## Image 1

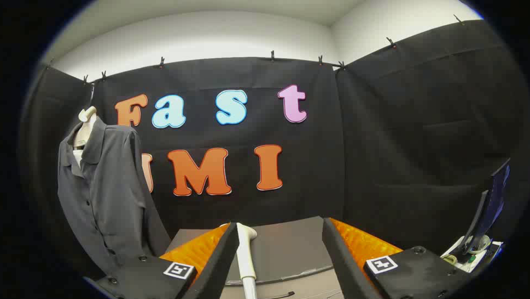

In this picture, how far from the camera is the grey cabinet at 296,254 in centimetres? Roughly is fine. roughly 42 centimeters
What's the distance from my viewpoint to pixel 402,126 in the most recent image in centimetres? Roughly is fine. roughly 76 centimeters
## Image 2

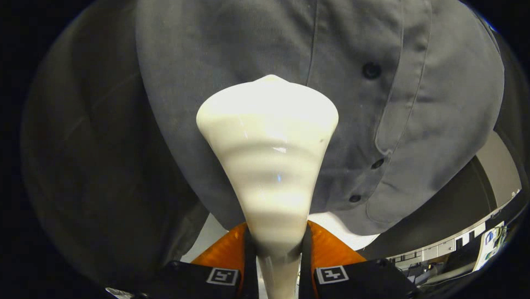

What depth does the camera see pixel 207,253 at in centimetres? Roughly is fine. roughly 9 centimeters
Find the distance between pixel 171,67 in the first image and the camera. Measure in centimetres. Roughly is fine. roughly 97 centimeters
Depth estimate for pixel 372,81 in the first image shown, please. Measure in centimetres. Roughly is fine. roughly 91 centimeters
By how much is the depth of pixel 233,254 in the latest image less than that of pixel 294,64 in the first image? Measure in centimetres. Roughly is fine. 105 centimeters
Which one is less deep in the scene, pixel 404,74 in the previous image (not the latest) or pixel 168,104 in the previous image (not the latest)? pixel 404,74 in the previous image (not the latest)
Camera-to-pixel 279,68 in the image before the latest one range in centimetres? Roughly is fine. roughly 112 centimeters
